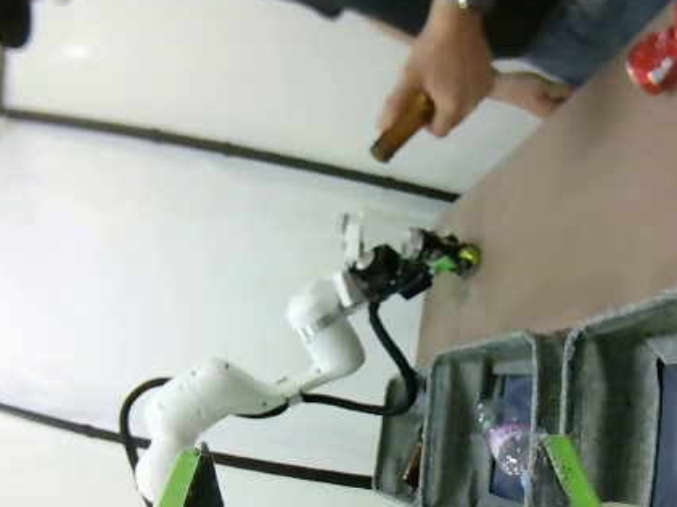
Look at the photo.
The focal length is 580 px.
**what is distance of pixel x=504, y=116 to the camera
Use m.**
Approximately 1.544 meters

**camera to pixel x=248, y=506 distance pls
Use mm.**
Approximately 1449 millimeters

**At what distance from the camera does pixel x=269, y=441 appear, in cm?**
Approximately 146.3 centimeters

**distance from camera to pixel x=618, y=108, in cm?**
Approximately 60.5 centimeters

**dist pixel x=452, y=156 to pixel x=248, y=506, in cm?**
Approximately 113.4 centimeters

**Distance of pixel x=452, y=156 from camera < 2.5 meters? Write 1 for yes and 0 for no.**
1

